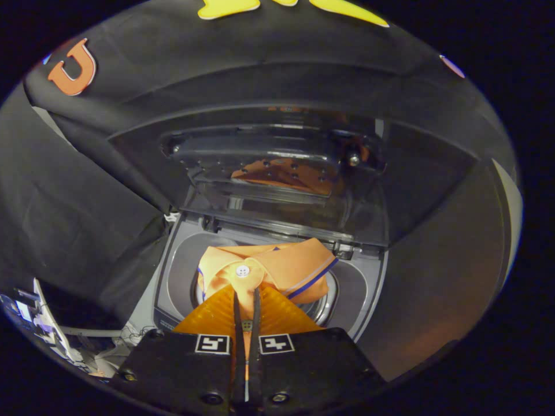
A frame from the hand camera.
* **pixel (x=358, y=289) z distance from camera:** 21.8 cm
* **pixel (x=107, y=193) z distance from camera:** 62.8 cm
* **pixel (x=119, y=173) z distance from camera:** 63.4 cm
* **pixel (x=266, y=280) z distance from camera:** 13.2 cm
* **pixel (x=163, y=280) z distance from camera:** 24.8 cm
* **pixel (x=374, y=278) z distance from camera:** 21.7 cm
